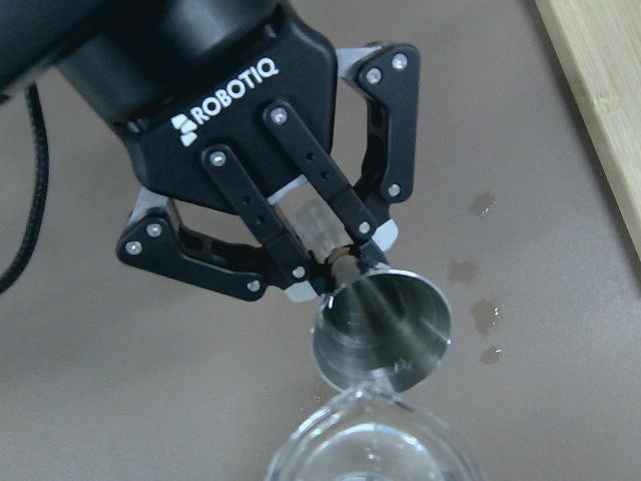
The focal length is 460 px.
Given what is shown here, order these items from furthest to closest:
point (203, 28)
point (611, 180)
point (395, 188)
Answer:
1. point (611, 180)
2. point (395, 188)
3. point (203, 28)

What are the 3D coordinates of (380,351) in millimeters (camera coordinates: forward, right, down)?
(170, 21, 41)

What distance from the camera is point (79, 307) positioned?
35.8 centimetres

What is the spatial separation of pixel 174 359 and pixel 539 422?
271 mm

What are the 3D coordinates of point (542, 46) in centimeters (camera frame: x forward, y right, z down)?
(33.9, 16.2, -14.1)

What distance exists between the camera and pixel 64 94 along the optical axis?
36.5 centimetres

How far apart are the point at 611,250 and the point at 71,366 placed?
1.348 ft

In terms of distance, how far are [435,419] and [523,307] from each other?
103 mm

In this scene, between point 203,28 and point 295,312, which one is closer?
point 203,28

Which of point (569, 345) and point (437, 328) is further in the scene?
point (569, 345)

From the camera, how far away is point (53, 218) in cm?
36.2

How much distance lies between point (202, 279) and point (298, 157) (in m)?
0.060

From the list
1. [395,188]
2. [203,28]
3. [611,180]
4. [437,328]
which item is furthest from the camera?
[611,180]

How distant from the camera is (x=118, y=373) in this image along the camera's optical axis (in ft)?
1.161

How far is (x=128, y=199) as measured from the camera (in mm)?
358

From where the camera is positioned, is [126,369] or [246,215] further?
[126,369]

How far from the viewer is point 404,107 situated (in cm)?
16.8

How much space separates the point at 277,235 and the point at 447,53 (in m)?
0.242

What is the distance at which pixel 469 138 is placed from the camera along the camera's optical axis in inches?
13.41

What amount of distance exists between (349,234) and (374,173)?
27 mm

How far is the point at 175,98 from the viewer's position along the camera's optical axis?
149 millimetres

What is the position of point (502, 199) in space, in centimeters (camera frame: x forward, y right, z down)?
(33.7, 13.1, -2.9)

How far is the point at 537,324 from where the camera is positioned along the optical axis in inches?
13.09
